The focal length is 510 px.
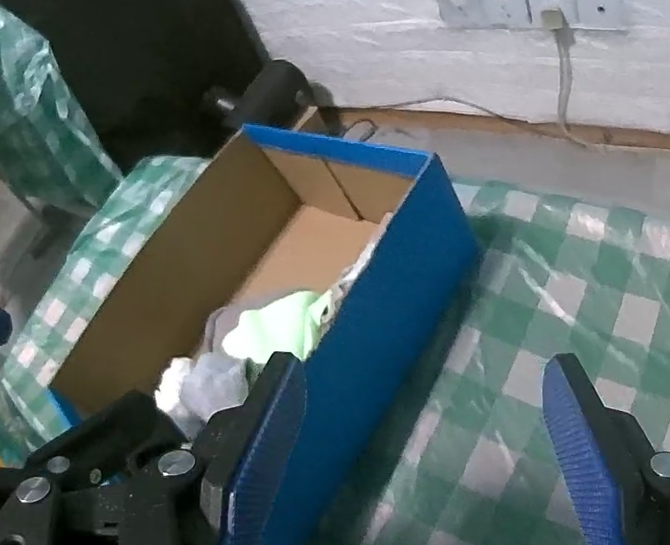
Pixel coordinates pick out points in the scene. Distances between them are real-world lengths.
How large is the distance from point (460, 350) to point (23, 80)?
2.129ft

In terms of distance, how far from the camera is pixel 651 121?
78.9 cm

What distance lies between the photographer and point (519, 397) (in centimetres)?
32.8

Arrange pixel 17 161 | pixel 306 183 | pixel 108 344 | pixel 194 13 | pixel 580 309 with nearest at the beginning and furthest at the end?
pixel 580 309, pixel 108 344, pixel 306 183, pixel 17 161, pixel 194 13

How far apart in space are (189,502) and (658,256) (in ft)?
1.212

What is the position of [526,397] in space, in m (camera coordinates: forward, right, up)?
(0.327, 0.128, -0.087)

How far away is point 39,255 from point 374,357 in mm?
1588

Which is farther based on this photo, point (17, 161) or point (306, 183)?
point (17, 161)

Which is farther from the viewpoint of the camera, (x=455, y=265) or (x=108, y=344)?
(x=108, y=344)

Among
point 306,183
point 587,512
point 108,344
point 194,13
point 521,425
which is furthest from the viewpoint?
point 194,13

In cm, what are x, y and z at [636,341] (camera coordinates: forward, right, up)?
(31.6, 21.0, -5.2)

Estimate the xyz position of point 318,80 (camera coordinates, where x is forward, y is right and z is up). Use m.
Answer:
(1.179, -0.049, 0.459)

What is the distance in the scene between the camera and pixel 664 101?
73.8 centimetres

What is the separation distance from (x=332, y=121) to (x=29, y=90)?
78.6cm

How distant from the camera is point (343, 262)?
46.7 cm

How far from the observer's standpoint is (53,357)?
588 mm

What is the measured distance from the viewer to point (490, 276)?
1.238ft

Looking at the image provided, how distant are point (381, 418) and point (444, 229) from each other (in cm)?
13.9

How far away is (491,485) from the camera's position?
303 millimetres

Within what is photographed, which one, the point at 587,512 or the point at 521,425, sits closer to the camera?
the point at 587,512

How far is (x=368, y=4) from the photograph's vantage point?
91.5cm

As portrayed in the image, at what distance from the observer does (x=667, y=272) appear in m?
0.324

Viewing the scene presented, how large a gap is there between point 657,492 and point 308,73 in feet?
4.027
